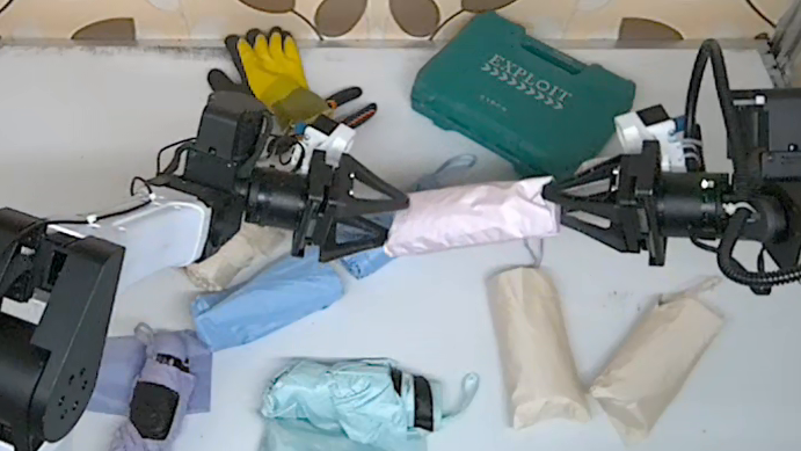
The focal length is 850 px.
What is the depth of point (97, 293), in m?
0.526
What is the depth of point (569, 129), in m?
1.088
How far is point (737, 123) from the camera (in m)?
0.695
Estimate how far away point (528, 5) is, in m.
1.219
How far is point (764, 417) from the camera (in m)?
0.883
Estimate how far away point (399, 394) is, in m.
0.852
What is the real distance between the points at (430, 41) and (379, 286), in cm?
42.6
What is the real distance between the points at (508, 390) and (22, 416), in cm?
54.8
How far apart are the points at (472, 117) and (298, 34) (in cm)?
29.8
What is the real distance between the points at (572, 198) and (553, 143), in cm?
31.1
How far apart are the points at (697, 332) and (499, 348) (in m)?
0.212
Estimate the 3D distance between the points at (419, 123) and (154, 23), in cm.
41.6
